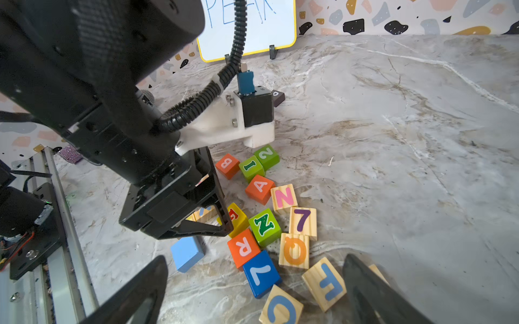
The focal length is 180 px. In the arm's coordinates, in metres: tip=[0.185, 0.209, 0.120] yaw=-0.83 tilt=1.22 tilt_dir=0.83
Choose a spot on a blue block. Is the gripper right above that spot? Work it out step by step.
Blue block: pixel (260, 270)
Going straight down, the gripper lands at: (282, 297)
Offset right in the picture ≈ -0.020 m
Offset up in the picture ≈ 0.021 m
Picture right, in the arm's axes = (cos(yaw), sin(yaw)) = (cos(-0.83), sin(-0.83)) = (0.675, -0.738)
Picture up, in the arm's axes = (-sin(yaw), cos(yaw)) = (0.738, 0.675)
Move = offset right * picture right + offset up * picture up = -0.020 * (0.675, -0.738) + 0.021 * (0.738, 0.675) = (0.002, 0.029) m
Goal = tip + move = (0.185, 0.209) + (0.002, 0.029) = (0.187, 0.238) m
Length of the move = sqrt(0.002^2 + 0.029^2) = 0.029 m
Lined up (within 0.02 m)? 0.029 >= 0.02, so no
